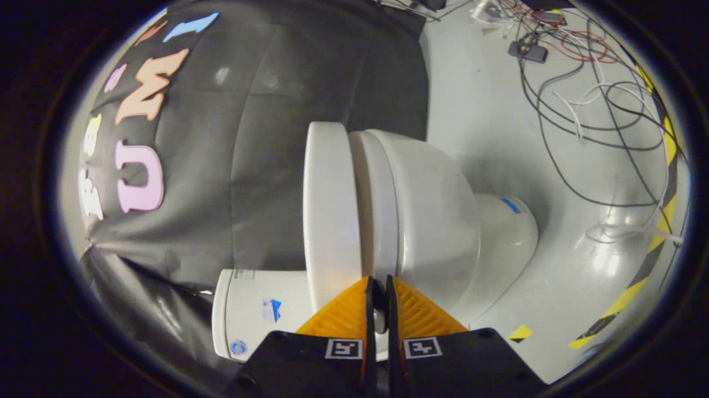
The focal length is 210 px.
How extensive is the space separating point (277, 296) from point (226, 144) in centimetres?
53.6

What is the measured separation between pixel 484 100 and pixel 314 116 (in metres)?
0.532

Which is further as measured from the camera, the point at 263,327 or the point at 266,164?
the point at 266,164

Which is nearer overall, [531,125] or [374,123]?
[531,125]

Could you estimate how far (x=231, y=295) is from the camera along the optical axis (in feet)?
1.376

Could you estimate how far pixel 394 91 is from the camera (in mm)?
678

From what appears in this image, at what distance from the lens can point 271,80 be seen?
1.823ft

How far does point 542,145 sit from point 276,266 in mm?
940

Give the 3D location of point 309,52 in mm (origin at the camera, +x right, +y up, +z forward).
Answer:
(-177, 568, 556)

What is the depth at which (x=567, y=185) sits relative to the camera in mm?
267

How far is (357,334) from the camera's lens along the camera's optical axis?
0.080 m

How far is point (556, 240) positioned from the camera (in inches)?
10.67

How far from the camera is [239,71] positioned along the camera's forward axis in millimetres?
513

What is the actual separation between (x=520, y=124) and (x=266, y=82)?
2.458 ft

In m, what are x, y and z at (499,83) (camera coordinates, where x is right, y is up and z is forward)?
(0.399, 0.386, 0.419)

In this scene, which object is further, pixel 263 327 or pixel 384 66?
pixel 384 66

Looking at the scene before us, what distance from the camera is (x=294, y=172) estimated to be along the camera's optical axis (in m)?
0.678

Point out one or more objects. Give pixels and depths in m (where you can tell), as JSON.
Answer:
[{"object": "black cloth wall", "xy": [273, 117], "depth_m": 0.601}, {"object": "glossy grey floor", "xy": [547, 281], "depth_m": 0.262}, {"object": "tank", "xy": [252, 314], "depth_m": 0.386}, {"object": "bowl", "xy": [433, 216]}, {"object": "seat", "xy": [368, 209]}]
